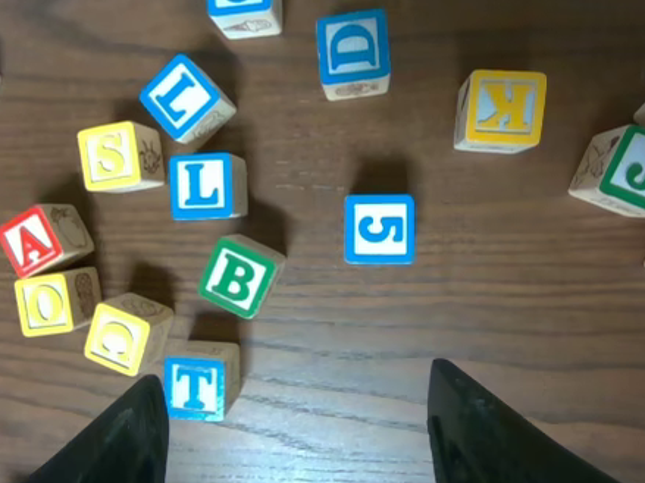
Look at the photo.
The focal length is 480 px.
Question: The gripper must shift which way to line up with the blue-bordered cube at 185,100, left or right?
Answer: Left.

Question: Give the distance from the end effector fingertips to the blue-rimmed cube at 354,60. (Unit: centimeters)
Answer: Roughly 16.1cm.

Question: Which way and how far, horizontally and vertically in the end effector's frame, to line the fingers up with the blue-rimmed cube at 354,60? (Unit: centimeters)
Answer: Right 3.0cm, up 5.4cm.

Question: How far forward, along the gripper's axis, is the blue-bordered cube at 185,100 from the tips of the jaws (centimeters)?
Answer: Roughly 15.6cm.

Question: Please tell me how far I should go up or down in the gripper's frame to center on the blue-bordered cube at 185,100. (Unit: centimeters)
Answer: Up 3.6cm.

